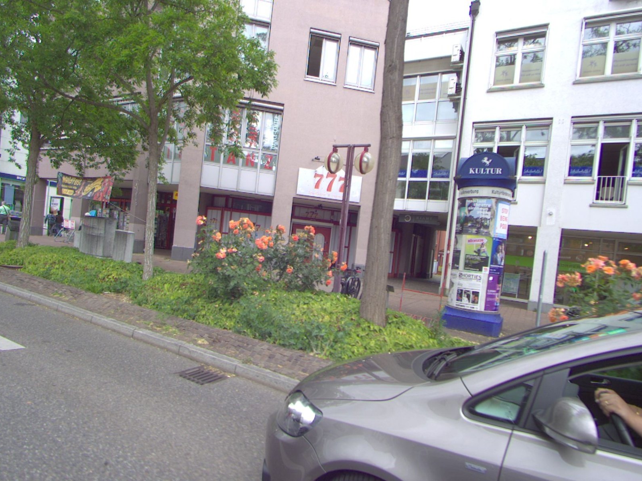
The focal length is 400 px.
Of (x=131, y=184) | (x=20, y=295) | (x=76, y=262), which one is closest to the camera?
(x=20, y=295)

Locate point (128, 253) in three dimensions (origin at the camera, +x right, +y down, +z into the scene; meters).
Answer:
(-5.43, 0.35, 10.94)

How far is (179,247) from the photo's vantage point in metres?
17.0

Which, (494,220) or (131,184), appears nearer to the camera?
(494,220)

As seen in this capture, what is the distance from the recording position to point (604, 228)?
1393 cm

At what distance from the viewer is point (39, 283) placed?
7.72 metres

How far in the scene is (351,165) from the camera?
977 centimetres

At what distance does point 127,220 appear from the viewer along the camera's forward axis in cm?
2151

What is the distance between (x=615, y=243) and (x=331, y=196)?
12791 mm

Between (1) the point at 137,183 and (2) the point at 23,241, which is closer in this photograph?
(2) the point at 23,241

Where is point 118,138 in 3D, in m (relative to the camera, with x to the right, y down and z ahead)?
(-6.05, -2.93, 11.70)

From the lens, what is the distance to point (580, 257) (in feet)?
67.2

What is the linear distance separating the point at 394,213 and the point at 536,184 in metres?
11.2

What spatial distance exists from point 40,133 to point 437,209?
14.8 m

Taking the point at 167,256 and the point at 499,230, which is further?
the point at 167,256

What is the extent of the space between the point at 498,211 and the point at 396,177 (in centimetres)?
457

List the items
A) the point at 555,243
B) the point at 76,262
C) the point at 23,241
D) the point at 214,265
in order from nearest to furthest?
the point at 214,265, the point at 76,262, the point at 23,241, the point at 555,243

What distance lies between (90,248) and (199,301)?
6740mm

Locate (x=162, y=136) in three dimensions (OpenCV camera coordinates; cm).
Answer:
(-432, -274, 1069)

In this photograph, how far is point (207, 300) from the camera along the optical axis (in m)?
6.56

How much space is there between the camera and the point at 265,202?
68.3ft

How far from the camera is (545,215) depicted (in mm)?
14708

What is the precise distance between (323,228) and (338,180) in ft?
12.2
